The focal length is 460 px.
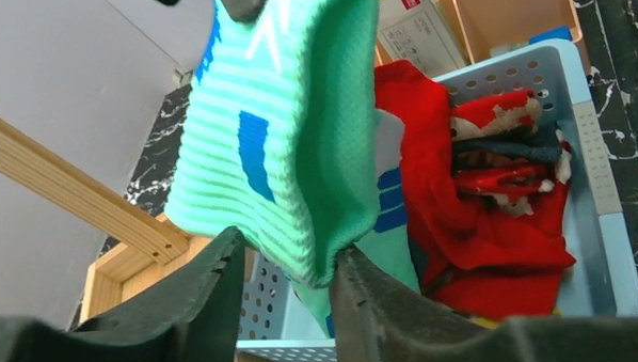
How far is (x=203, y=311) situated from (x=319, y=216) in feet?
0.138

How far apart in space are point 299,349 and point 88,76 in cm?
65.9

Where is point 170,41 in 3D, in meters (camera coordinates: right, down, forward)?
(-0.294, -0.276, 0.893)

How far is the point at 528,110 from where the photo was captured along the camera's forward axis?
0.324 metres

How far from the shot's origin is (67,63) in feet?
2.435

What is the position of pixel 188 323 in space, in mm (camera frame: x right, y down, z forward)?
(-21, 22, 71)

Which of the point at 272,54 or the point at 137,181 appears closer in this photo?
the point at 272,54

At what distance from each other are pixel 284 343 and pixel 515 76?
260 millimetres

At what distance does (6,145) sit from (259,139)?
1.368ft

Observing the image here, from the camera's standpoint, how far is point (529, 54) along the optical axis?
340 mm

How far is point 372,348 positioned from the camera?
6.5cm

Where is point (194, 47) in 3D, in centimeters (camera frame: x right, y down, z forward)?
(-24.7, -26.4, 89.9)

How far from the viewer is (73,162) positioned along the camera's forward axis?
0.718 m

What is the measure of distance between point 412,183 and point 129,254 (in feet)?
1.365

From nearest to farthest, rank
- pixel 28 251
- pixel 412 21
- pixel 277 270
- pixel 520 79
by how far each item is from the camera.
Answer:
pixel 520 79 → pixel 412 21 → pixel 277 270 → pixel 28 251

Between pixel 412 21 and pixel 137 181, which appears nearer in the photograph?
pixel 412 21

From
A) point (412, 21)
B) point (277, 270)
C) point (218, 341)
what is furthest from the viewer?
point (277, 270)

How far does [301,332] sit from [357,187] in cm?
33.3

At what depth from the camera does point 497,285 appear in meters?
0.308

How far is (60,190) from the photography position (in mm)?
466

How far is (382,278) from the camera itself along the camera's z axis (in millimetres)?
101

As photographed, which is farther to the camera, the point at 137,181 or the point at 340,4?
the point at 137,181

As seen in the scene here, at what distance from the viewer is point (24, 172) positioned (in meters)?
0.441
